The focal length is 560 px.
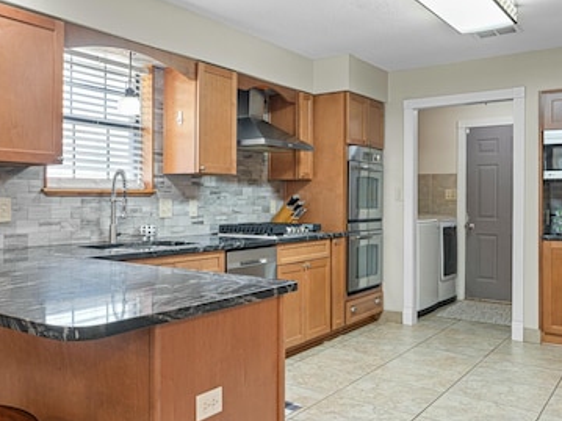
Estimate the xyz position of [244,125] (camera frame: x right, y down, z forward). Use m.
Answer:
(-0.30, -0.69, 4.58)

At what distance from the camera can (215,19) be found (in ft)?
13.2

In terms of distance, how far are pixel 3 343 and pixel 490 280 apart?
6.37 m

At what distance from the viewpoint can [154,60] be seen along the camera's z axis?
3.66 meters

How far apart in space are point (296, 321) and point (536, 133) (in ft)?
8.70

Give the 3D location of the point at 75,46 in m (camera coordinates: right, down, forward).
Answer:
(-1.16, -0.93, 3.06)

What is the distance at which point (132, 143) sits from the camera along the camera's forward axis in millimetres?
3923

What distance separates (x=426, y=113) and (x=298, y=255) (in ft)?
11.9

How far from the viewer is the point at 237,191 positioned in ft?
15.9

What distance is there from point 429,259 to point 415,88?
177cm

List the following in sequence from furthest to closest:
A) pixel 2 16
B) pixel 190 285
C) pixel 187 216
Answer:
pixel 187 216 → pixel 2 16 → pixel 190 285

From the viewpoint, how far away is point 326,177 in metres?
5.20

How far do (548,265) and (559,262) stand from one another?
87mm

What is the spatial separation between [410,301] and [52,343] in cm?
453

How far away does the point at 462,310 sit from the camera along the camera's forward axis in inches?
255

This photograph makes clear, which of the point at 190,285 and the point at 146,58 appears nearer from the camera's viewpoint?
the point at 190,285

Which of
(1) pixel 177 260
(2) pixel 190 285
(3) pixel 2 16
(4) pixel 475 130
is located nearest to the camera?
(2) pixel 190 285

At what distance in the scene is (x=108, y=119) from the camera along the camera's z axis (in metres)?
3.72

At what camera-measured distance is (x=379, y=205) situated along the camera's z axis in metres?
5.70

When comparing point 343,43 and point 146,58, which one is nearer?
point 146,58

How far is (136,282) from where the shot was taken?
1.77m

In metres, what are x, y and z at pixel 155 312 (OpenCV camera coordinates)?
(-0.29, 0.24, 1.28)
